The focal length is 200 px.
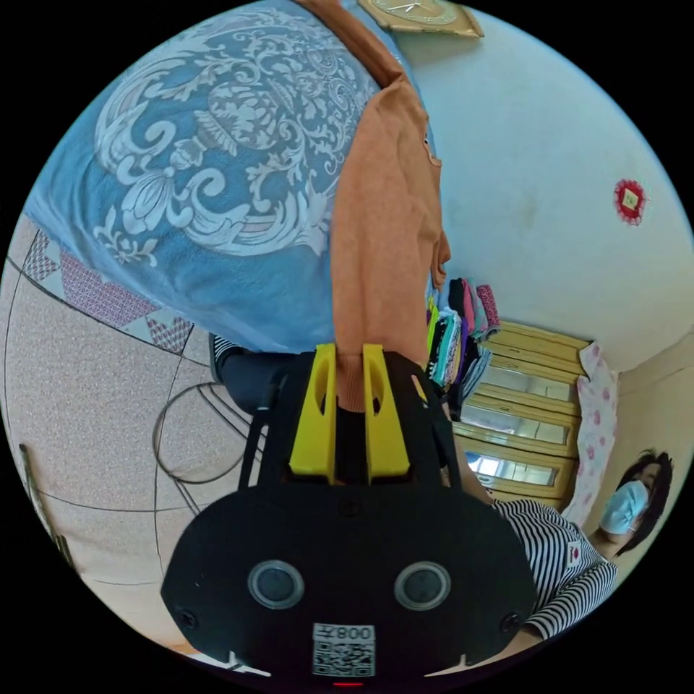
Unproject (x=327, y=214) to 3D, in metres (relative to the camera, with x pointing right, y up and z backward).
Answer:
(-0.029, 0.175, -0.220)

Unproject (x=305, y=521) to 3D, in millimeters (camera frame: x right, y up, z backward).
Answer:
(-12, -45, -44)

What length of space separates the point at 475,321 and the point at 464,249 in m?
0.606

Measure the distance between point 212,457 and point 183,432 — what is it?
0.290m

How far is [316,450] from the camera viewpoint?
0.068m

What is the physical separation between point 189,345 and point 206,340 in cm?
8.7

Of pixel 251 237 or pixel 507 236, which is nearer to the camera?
pixel 251 237

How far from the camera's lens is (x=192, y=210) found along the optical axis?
9.5 centimetres

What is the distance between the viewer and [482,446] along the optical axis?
5.828 ft

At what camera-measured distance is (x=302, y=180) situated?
16.9cm

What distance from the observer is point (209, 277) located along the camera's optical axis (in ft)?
0.501

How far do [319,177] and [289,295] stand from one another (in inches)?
6.02

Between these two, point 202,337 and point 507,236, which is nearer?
point 202,337

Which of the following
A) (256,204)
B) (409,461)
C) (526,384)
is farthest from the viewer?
(526,384)

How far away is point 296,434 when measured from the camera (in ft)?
0.238

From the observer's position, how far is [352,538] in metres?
0.040

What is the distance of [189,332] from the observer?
2.215 feet

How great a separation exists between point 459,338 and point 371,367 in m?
1.109

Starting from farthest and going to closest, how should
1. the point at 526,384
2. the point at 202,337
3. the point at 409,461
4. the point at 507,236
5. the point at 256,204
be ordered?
the point at 526,384 > the point at 507,236 > the point at 202,337 > the point at 256,204 > the point at 409,461

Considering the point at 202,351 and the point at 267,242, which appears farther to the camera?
the point at 202,351

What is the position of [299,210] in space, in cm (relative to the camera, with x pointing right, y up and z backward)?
(-5.4, 15.1, -17.9)

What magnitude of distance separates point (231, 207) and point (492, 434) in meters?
2.503

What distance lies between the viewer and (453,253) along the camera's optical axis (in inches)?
57.88
